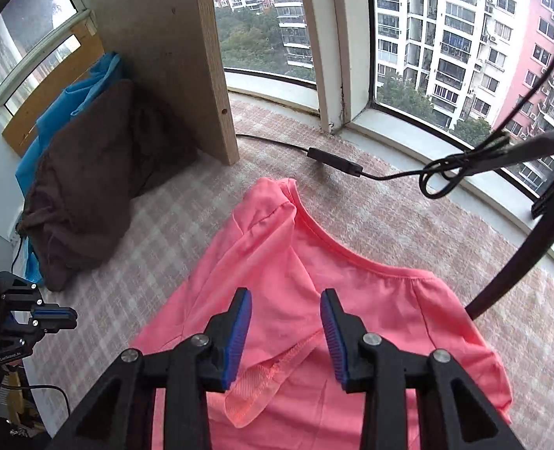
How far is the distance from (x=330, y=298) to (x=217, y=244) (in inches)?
7.81

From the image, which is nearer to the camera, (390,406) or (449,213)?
(390,406)

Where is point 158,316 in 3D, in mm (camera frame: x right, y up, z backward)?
(-149, -113, -258)

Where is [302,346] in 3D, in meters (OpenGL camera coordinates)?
(0.024, -0.119, -0.215)

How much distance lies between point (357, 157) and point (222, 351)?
1.042ft

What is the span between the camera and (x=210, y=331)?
9.0 cm

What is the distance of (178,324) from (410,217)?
32.1 centimetres

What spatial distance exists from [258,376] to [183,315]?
0.369 ft

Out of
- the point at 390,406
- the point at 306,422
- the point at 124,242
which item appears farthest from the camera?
the point at 124,242

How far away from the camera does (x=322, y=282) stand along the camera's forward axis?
247 millimetres

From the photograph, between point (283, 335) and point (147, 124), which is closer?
point (283, 335)

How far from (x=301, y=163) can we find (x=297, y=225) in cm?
11.6

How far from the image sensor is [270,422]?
0.616 ft

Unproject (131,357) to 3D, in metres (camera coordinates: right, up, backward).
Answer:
(-0.054, -0.048, -0.066)

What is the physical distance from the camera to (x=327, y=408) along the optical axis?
0.185m

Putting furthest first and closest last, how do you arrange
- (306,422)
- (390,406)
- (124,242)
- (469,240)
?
1. (124,242)
2. (469,240)
3. (306,422)
4. (390,406)

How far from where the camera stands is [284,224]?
10.47 inches

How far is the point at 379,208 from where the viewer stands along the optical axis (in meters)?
0.298

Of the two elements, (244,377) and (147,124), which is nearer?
(244,377)

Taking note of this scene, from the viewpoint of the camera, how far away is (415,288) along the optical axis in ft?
0.713

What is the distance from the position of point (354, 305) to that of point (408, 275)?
67 millimetres

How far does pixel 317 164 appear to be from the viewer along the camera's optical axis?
0.343 m

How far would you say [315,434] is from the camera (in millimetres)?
173
